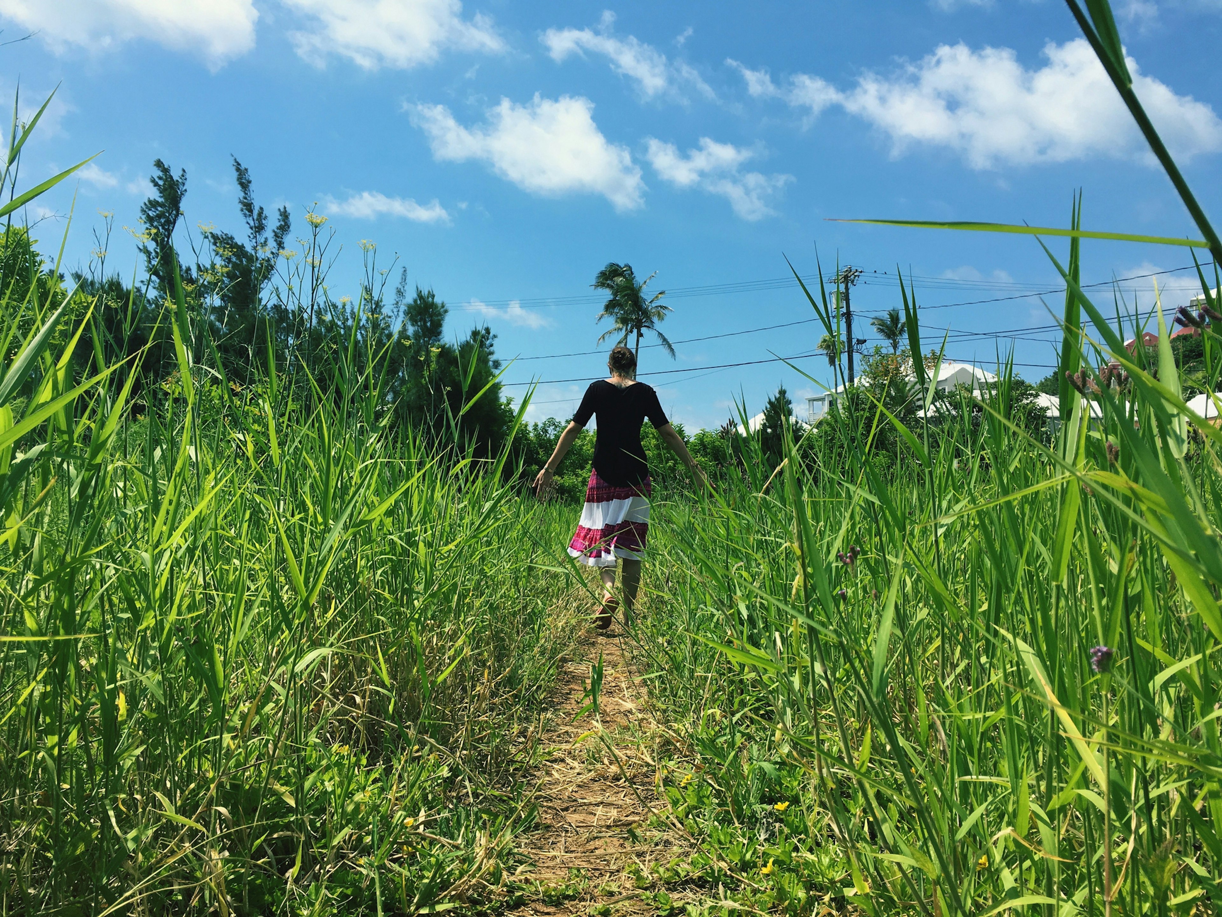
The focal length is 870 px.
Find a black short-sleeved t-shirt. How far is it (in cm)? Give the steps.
Position in the image: (620, 428)
Edges: (617, 385), (622, 486)
Apparent span = sqrt((622 - 617)^2 + (486 - 385)^2) = 101 px
True span ≈ 54.8 cm
Depth = focal length * true span / apparent span = 870 * 54.8 / 101 = 472.0 cm
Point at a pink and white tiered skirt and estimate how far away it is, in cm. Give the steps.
Position in the image: (611, 523)
Edges: (590, 565), (645, 478)
Apparent span = sqrt((645 - 590)^2 + (565 - 478)^2) = 103 px
True span ≈ 56.2 cm
Depth = focal length * true span / apparent span = 870 * 56.2 / 103 = 474.7 cm
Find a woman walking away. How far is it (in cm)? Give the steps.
Position in the image: (615, 477)
Edges: (605, 629), (622, 347)
Apparent span = sqrt((622 - 605)^2 + (629 - 347)^2) = 283 px
True span ≈ 153.9 cm
Depth = focal length * true span / apparent span = 870 * 153.9 / 283 = 473.1 cm
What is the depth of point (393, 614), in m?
2.617
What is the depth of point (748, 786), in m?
2.440
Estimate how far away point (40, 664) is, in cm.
181.1
